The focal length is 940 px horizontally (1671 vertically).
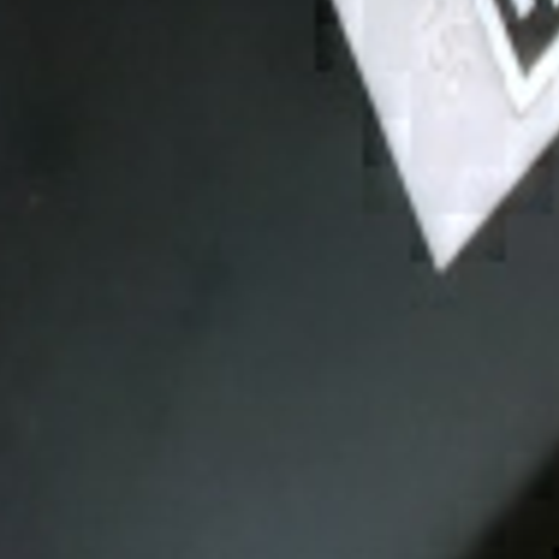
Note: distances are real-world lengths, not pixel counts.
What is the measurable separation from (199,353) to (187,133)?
0.03m

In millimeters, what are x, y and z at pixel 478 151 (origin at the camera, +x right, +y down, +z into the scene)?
(33, -12, 158)

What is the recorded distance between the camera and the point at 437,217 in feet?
0.52

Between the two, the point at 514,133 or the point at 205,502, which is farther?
the point at 205,502

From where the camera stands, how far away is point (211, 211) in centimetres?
19.0

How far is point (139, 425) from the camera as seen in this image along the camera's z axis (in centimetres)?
19.6

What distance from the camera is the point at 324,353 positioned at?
7.75 inches

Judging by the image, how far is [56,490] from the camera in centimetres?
19.7

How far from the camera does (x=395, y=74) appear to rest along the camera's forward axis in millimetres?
154

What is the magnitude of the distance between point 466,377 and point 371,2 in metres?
0.07

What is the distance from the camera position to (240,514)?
0.659ft

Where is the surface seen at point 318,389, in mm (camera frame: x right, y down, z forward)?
(8, 13, 198)

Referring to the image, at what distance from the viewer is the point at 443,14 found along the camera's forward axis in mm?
154

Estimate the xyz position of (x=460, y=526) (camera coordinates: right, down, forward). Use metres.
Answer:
(0.039, 0.030, 0.206)

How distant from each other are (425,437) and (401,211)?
0.03 meters

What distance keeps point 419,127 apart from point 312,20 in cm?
3.7

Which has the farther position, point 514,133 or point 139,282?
point 139,282

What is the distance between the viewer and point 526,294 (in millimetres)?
199

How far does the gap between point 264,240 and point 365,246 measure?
0.068 ft

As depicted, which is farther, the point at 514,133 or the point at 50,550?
the point at 50,550

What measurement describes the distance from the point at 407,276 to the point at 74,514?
0.08 m
